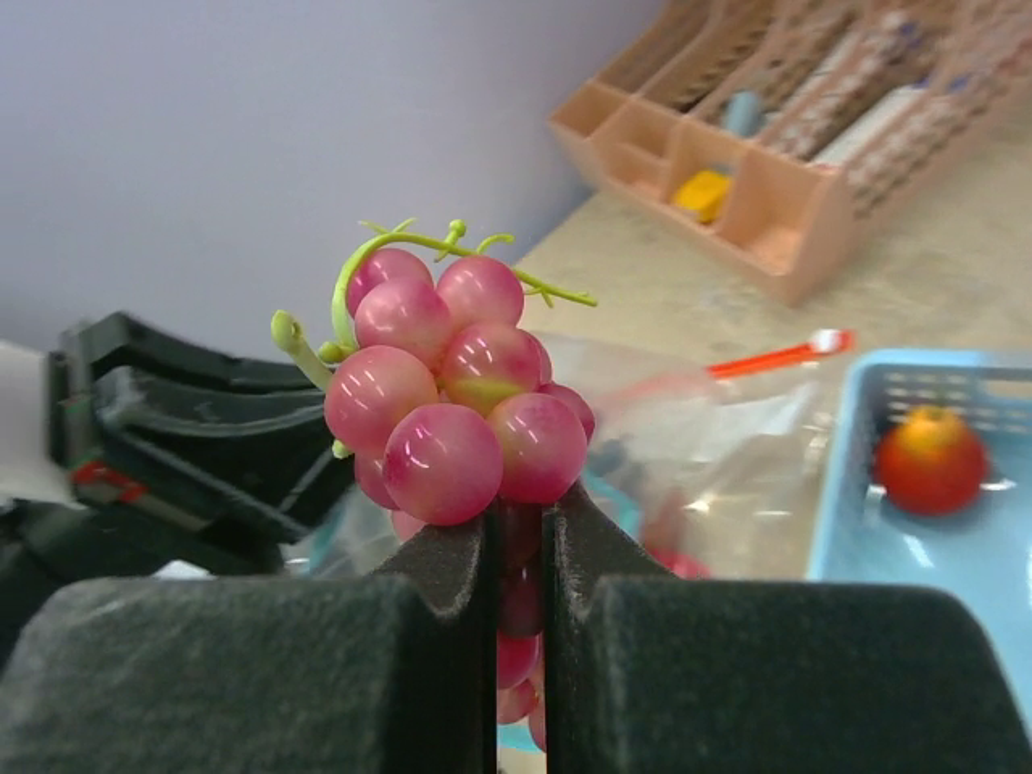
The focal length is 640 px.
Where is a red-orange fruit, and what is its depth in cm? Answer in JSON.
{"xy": [931, 460], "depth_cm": 34.6}
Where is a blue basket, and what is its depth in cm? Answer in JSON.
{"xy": [984, 389], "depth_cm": 35.7}
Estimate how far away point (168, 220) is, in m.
0.562
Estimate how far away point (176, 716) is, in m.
0.030
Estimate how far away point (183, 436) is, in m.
0.198
